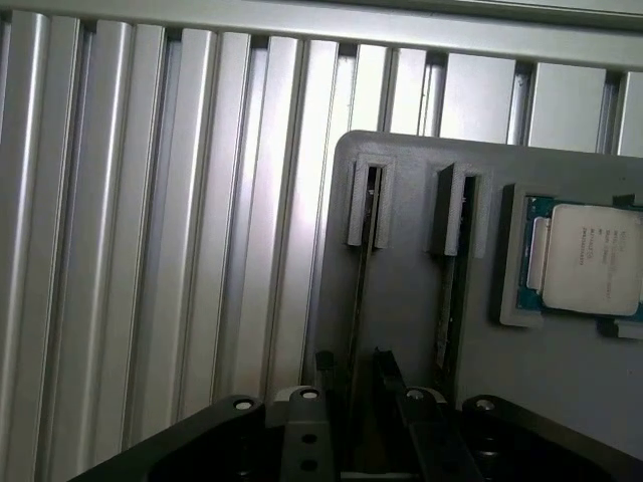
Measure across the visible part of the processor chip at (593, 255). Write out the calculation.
True size ≈ 4.2 cm
Opposite edges: (586, 313), (600, 206)
Apparent size = sqrt((600 - 586)^2 + (313 - 206)^2) = 108 px
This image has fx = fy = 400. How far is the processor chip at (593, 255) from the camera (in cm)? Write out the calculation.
Depth = focal length * true size / apparent size = 400 * 4.2 / 108 = 15.6 cm
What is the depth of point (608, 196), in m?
0.165
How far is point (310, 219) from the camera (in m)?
0.180
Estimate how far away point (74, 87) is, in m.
0.183
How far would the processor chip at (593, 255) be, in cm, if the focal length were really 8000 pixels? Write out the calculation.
Depth = focal length * true size / apparent size = 8000 * 4.2 / 108 = 311.1 cm
